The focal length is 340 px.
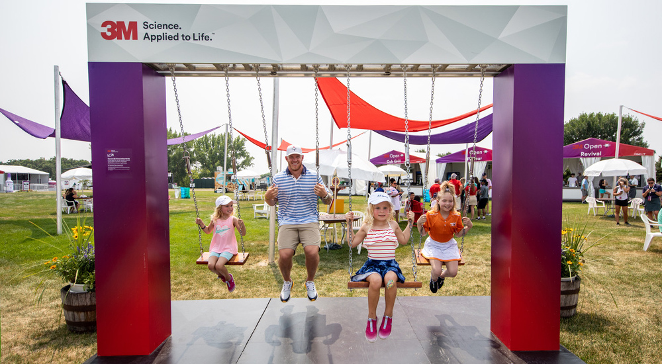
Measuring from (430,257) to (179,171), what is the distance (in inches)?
2489

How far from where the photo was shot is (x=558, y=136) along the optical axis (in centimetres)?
323

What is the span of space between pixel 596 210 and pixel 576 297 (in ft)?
42.2

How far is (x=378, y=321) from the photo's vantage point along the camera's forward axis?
12.9 feet

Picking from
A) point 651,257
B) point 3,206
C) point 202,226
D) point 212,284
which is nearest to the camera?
point 202,226

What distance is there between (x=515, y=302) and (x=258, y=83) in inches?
132

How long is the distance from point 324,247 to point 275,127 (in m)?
3.26

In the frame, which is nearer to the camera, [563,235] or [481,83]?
[481,83]

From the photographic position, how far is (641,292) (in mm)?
5035

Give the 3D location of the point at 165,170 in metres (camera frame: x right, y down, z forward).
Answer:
(-1.78, -0.12, 3.70)

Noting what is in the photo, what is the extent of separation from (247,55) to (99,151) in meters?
1.63

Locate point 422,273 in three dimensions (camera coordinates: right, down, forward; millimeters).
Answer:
(1740, 1753, 6570)

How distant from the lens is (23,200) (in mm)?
22219

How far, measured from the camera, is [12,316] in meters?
4.28

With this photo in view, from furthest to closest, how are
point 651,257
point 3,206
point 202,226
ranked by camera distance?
point 3,206
point 651,257
point 202,226

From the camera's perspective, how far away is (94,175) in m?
3.18

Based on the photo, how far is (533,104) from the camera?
3205 millimetres

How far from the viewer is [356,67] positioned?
3602 millimetres

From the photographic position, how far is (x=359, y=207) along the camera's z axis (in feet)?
54.3

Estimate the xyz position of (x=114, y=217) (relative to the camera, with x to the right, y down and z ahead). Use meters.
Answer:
(-2.03, 0.33, 3.22)

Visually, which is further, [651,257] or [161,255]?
[651,257]

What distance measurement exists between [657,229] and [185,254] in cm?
1270

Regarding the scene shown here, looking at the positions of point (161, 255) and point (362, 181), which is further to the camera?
point (362, 181)
